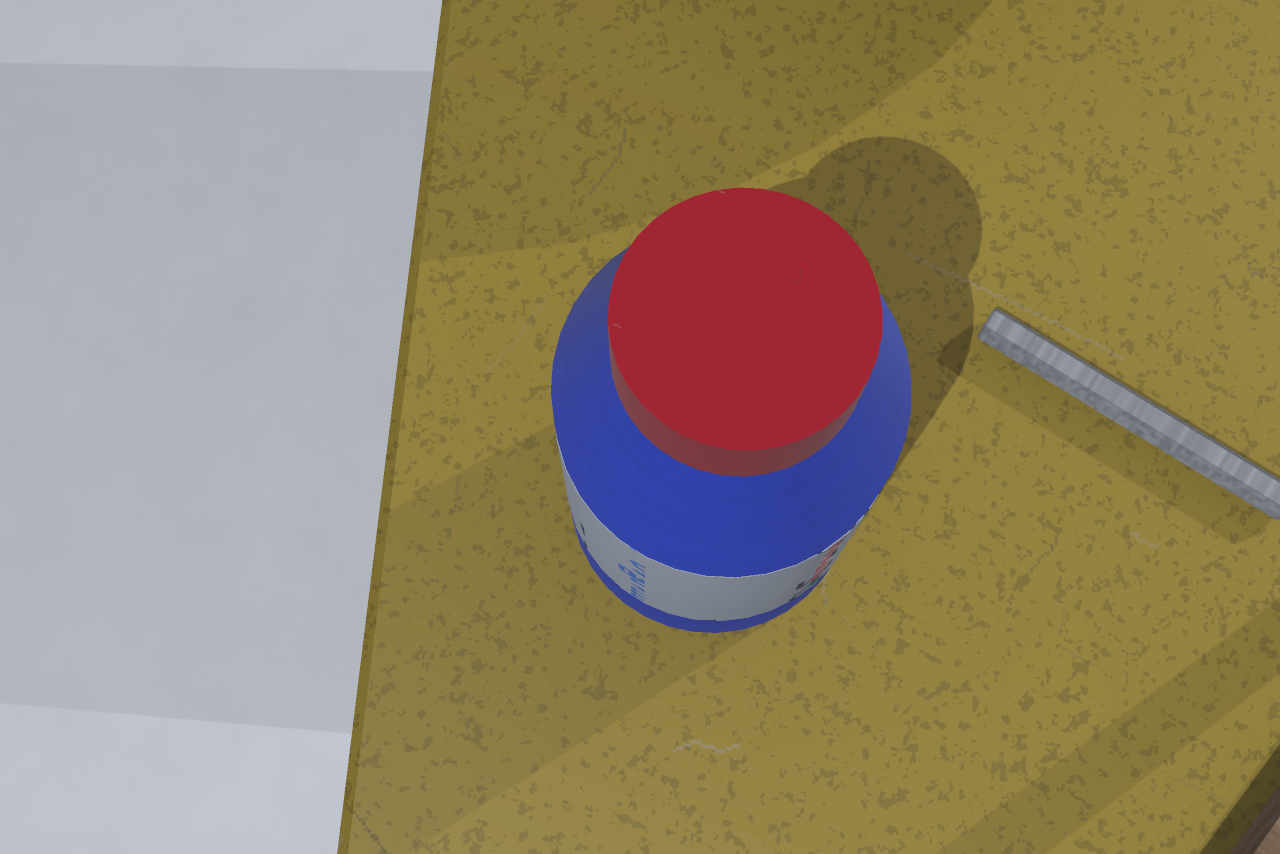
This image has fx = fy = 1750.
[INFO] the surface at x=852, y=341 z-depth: 0.190 m.
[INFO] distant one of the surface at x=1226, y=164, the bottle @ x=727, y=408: The surface at x=1226, y=164.
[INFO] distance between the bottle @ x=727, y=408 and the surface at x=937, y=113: 0.128 m.
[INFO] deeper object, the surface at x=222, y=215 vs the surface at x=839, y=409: The surface at x=222, y=215.
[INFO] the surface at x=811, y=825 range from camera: 0.270 m.
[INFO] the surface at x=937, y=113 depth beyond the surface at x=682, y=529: 0.089 m.
